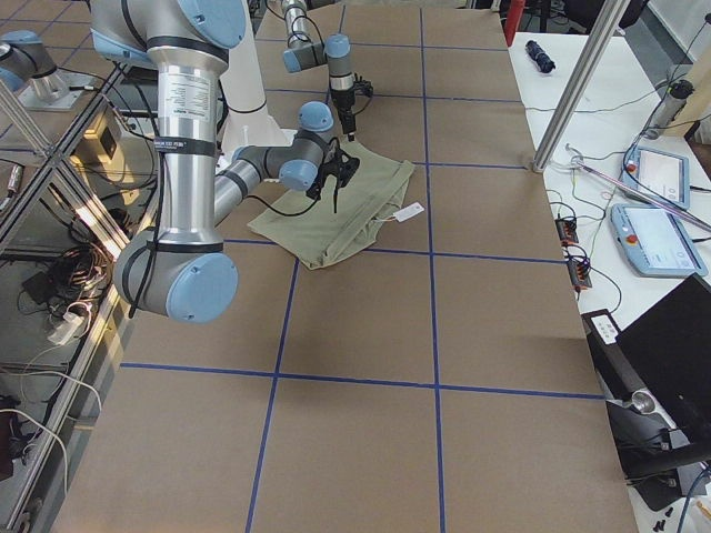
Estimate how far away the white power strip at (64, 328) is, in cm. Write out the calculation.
Physical span ~ 16.7 cm
Endpoints: (53, 342), (75, 314)
Span in the image = sqrt((75 - 53)**2 + (342 - 314)**2) = 36 px
Focal length ~ 410 px
Distance = focal length * physical span / span in the image = 410 * 16.7 / 36 = 190.2 cm
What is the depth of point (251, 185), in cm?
91.9
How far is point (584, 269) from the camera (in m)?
1.270
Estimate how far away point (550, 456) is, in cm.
91.3
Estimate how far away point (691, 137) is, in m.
1.758
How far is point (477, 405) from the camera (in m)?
0.979
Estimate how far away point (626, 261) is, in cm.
133.5
